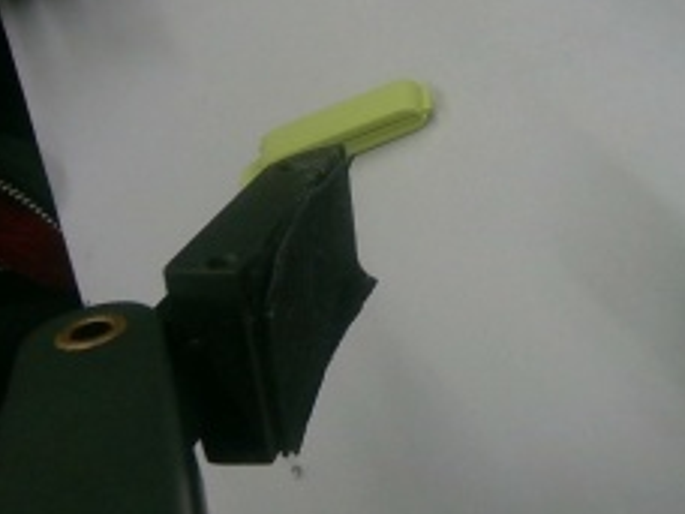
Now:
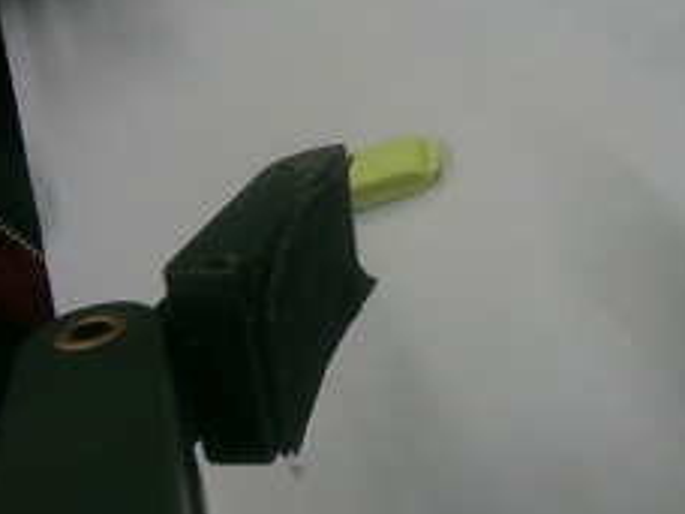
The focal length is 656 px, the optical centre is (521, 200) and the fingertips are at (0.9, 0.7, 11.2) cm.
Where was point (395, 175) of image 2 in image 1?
[391, 115]
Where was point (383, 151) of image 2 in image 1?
[377, 95]
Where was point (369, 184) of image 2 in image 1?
[365, 126]
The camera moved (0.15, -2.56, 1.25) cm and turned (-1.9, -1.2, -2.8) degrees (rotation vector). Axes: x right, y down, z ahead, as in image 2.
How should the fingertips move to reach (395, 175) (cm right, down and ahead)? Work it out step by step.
Same point in image 1: (391, 115)
Lens distortion: small
Without the rotation = (391, 115) rotated by (1.9, 1.2, 2.8) degrees = (409, 87)
Parallax in y = 87 - 175 = -88 px
Pixels from centre = 87 - 200 = -113 px
Depth = (focal length * move down - pixels from centre * move ahead) / parallax = (656 * (-2.56) - (-113) * 1.25) / (-88) = (-1679.36 - (-141.25)) / (-88) = -1538.11 / (-88) = 17.5 cm
Right of the camera = (x - centre x) * depth / focal length = (395 - 521) * 17.5 / 656 = -3.4 cm
Down from the camera = (y - centre y) * depth / focal length = (175 - 200) * 17.5 / 656 = -0.7 cm
From the fingertips = (right, down, depth) - fingertips = (-3.4, -0.7, 17.5) - (0.9, 0.7, 11.2) = (-4.3, -1.4, 6.3) cm
Between the fingers? no
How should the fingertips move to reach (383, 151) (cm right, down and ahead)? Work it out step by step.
Same point in image 1: (377, 95)
Lens distortion: small
Without the rotation = (377, 95) rotated by (1.9, 1.2, 2.8) degrees = (396, 66)
Parallax in y = 66 - 151 = -85 px
Pixels from centre = 66 - 200 = -134 px
Depth = (focal length * move down - pixels from centre * move ahead) / parallax = (656 * (-2.56) - (-134) * 1.25) / (-85) = (-1679.36 - (-167.5)) / (-85) = -1511.86 / (-85) = 17.8 cm
Right of the camera = (x - centre x) * depth / focal length = (383 - 521) * 17.8 / 656 = -3.7 cm
Down from the camera = (y - centre y) * depth / focal length = (151 - 200) * 17.8 / 656 = -1.3 cm
From the fingertips = (right, down, depth) - fingertips = (-3.7, -1.3, 17.8) - (0.9, 0.7, 11.2) = (-4.6, -2.0, 6.6) cm
Between the fingers? no
